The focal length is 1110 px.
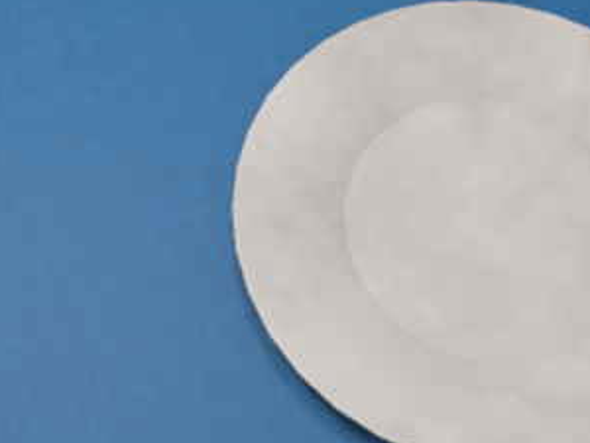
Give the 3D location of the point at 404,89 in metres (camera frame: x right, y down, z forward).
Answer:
(0.048, -0.058, 0.489)

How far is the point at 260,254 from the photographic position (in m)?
0.44

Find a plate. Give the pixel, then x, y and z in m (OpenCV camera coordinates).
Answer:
[494,237], at (0.084, 0.007, 0.463)

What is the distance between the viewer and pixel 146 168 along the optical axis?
1.548ft

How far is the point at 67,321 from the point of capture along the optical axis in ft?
1.44

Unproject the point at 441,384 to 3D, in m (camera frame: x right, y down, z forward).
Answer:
(0.057, 0.063, 0.425)

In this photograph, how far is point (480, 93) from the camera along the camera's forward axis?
495mm

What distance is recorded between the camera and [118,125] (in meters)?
0.48

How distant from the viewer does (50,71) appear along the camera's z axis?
49.1cm

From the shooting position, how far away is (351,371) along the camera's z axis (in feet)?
1.39

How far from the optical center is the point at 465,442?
412 mm
